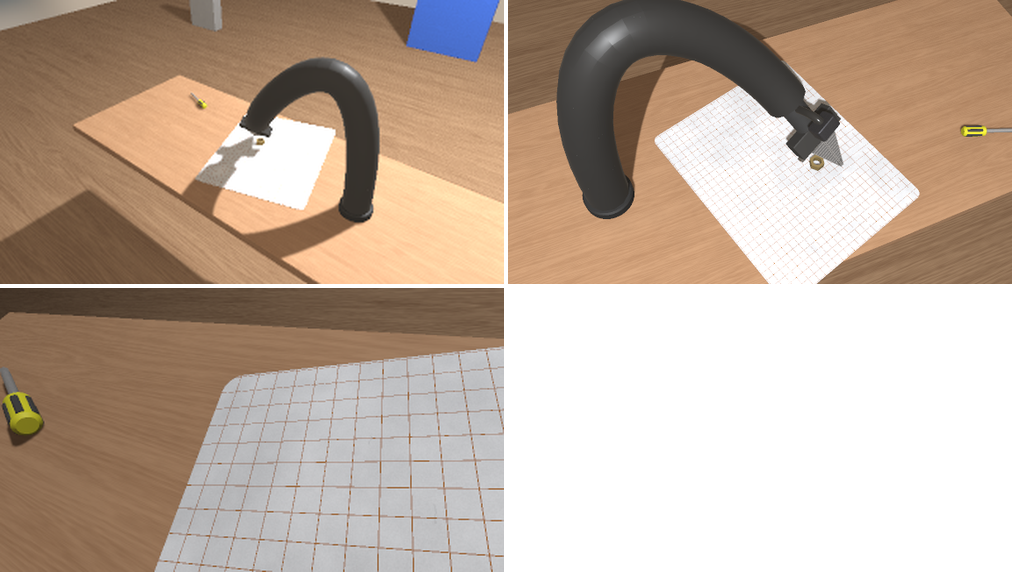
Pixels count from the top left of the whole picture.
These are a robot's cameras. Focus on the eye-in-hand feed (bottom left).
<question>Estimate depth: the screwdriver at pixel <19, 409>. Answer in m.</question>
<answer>0.300 m</answer>
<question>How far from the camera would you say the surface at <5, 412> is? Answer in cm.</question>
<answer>30.6 cm</answer>
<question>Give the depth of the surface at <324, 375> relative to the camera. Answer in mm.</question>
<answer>213 mm</answer>
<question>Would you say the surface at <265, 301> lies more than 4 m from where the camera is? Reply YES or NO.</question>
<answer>NO</answer>
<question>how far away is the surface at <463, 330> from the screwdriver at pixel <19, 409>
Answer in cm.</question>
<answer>127.8 cm</answer>
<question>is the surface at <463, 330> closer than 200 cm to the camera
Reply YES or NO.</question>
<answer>YES</answer>
